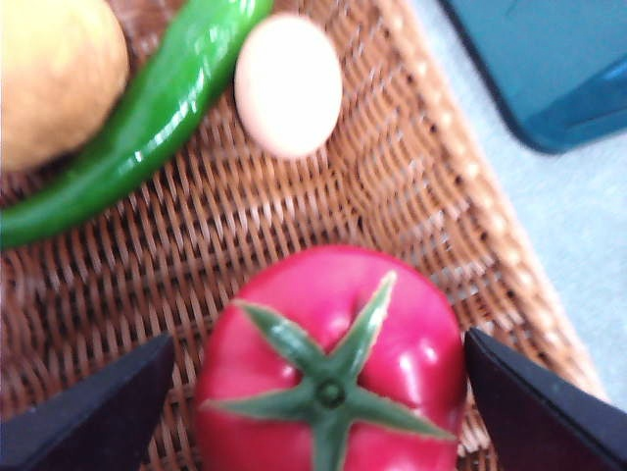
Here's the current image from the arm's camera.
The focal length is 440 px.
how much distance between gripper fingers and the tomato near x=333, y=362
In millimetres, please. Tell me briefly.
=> From the fingertips, the distance to the tomato near x=333, y=362 comes to 14 millimetres.
